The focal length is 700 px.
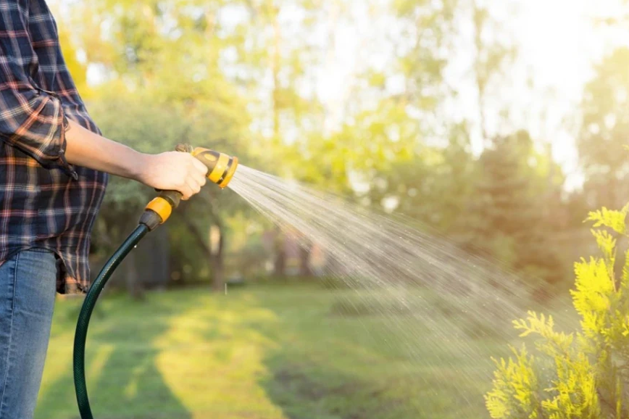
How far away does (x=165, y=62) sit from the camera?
2468 cm

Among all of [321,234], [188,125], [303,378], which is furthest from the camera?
[188,125]

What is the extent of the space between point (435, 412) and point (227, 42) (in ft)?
72.7

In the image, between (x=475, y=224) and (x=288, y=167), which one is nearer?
(x=475, y=224)

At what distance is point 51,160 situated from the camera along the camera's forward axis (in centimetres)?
168

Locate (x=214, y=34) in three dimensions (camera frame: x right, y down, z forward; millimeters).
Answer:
(-3778, -6636, 26556)

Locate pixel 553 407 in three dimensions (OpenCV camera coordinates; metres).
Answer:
(0.73, 0.60, 2.12)

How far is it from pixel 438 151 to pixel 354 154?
2498 mm

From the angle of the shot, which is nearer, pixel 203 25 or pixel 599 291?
pixel 599 291

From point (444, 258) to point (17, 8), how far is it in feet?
21.4

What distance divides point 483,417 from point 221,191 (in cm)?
1031

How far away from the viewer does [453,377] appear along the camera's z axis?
6.55 m

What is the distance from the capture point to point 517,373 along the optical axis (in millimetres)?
2239

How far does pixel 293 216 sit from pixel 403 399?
3.39 metres

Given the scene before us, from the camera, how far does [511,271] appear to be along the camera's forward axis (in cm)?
1146

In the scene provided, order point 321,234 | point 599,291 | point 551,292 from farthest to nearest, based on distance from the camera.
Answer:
1. point 551,292
2. point 321,234
3. point 599,291

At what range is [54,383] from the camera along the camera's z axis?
6.55 meters

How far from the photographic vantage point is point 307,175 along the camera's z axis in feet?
73.6

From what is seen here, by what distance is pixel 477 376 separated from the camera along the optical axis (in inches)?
275

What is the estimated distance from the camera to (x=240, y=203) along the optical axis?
49.5 feet

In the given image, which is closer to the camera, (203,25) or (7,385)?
(7,385)

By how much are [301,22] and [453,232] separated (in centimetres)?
1466

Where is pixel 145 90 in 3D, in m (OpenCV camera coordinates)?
(-4.99, -3.49, 20.65)
